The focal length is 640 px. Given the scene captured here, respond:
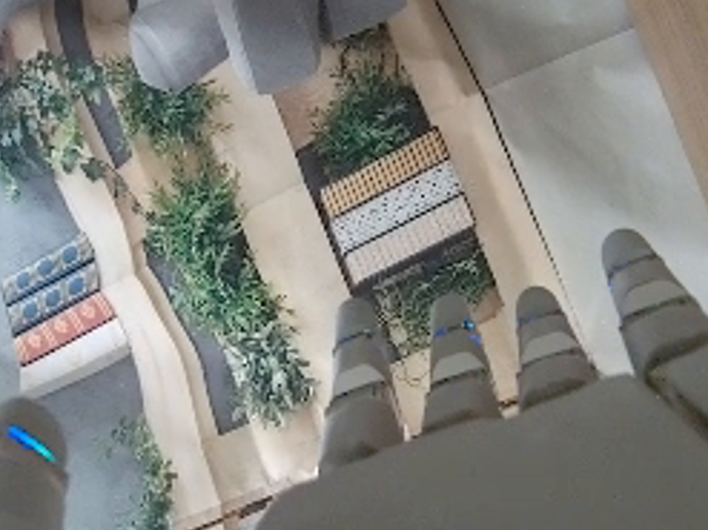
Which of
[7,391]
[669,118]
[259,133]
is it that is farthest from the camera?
[7,391]

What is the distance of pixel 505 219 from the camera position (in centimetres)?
58.7

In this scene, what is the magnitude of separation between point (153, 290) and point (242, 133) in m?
0.19

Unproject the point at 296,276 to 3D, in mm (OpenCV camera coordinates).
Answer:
(-57, 10, 633)

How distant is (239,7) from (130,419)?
0.42 metres

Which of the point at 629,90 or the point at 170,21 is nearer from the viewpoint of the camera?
the point at 629,90

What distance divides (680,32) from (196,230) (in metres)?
0.46

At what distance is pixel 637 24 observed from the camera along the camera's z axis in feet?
1.88

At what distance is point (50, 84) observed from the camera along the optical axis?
0.69 meters

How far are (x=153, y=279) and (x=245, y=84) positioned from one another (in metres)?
0.21

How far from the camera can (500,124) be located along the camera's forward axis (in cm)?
58.3

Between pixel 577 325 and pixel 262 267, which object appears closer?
pixel 577 325

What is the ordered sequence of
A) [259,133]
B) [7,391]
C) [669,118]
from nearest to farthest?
[669,118] → [259,133] → [7,391]

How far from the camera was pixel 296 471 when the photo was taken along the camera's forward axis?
0.66 meters

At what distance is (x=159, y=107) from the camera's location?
2.176ft

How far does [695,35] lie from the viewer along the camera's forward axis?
1.460ft

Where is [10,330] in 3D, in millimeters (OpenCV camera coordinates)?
(-415, 73, 767)

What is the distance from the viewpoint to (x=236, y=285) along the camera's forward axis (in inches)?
25.53

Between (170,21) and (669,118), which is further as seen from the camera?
(170,21)

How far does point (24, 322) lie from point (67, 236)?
0.12m

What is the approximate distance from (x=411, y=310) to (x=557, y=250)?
0.470ft

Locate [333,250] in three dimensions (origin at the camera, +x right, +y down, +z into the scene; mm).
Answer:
(-20, -13, 625)

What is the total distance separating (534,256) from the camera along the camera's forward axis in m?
0.58
